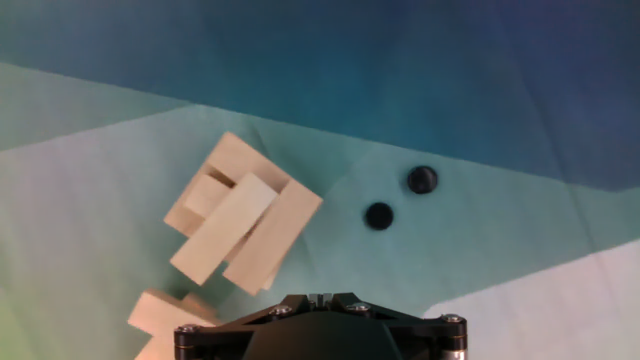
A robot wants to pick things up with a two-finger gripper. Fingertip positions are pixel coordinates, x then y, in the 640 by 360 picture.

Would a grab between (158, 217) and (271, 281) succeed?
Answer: Yes

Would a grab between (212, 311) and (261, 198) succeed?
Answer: No

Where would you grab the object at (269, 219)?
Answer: [[184, 179], [290, 253]]

